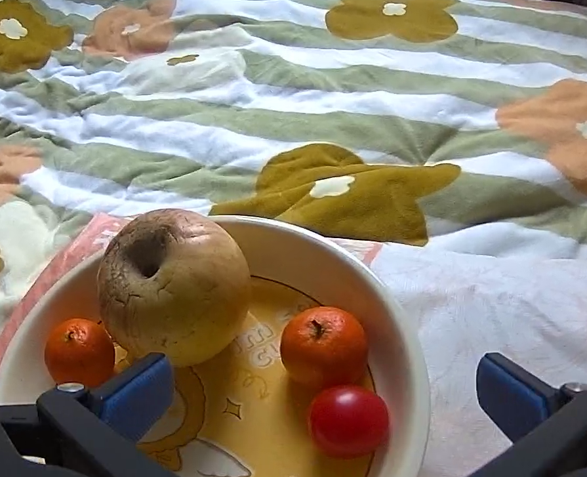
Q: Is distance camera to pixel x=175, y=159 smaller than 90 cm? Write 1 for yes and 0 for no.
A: 1
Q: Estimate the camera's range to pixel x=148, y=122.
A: approx. 75.7 cm
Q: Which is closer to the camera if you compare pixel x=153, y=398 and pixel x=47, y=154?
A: pixel x=153, y=398
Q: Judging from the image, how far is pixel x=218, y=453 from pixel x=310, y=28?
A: approx. 85.6 cm
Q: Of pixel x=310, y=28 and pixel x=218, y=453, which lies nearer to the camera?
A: pixel x=218, y=453
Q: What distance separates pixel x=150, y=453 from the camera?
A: approx. 20.3 cm
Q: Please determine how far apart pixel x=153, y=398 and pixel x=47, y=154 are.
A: approx. 77.6 cm
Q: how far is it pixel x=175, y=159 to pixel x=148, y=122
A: approx. 11.9 cm
